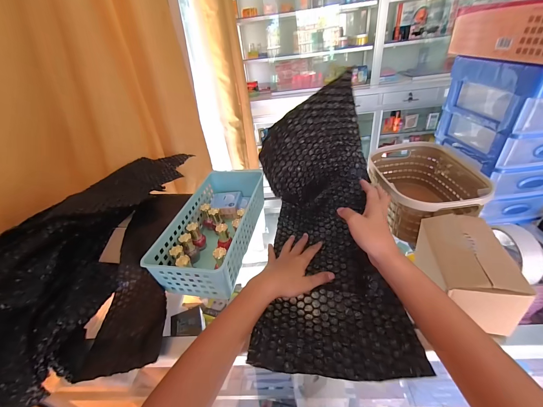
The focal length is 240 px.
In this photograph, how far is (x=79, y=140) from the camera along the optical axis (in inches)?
22.18

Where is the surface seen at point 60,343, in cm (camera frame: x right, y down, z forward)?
(-29.4, 19.5, 33.9)

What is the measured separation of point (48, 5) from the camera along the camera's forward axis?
1.424 feet

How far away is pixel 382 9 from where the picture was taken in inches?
55.29

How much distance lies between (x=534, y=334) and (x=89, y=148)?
39.80 inches

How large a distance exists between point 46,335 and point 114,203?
0.821 feet

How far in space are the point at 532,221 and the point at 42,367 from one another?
817mm

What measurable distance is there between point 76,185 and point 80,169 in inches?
1.48

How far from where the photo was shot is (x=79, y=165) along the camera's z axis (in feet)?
1.872

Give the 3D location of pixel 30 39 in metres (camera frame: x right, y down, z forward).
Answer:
(-0.418, -0.286, 0.422)

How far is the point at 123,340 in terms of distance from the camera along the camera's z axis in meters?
0.361

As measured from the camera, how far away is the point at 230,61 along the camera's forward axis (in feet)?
4.182

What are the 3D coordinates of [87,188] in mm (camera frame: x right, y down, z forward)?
(-445, -37, 588)

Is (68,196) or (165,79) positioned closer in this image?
(68,196)

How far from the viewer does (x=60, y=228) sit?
41.7 centimetres

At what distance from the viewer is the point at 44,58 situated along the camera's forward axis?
0.452m

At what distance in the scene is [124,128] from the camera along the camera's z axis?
0.677 metres

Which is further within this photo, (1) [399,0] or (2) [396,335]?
(1) [399,0]

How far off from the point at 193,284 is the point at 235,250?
0.265 feet

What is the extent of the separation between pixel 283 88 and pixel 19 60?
1562 mm

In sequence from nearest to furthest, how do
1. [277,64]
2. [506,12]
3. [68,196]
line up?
1. [506,12]
2. [68,196]
3. [277,64]

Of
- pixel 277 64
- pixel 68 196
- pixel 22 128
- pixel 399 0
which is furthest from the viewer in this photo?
pixel 277 64

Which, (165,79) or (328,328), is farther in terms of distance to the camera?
(165,79)
